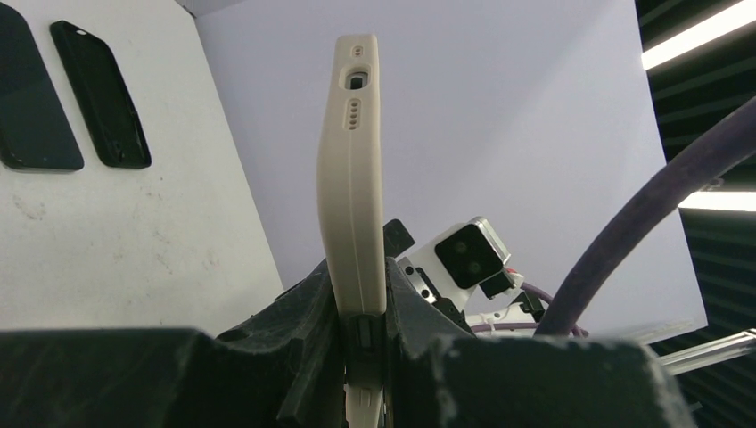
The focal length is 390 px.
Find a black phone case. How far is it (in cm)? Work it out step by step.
Pixel: (121, 149)
Opposite edges: (76, 26), (130, 167)
Apparent size = sqrt((130 - 76)**2 + (167 - 26)**2) = 151 px
True size ~ 15.5 cm
Depth = focal length * true size / apparent size = 390 * 15.5 / 151 = 40.0 cm
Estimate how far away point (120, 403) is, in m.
0.030
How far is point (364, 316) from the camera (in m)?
0.091
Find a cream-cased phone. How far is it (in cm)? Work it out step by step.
Pixel: (350, 192)
Opposite edges: (321, 231), (382, 229)
Apparent size = sqrt((382 - 321)**2 + (231 - 229)**2) = 61 px
True size ~ 1.2 cm
Depth = focal length * true size / apparent size = 390 * 1.2 / 61 = 7.7 cm
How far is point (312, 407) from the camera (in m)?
0.072
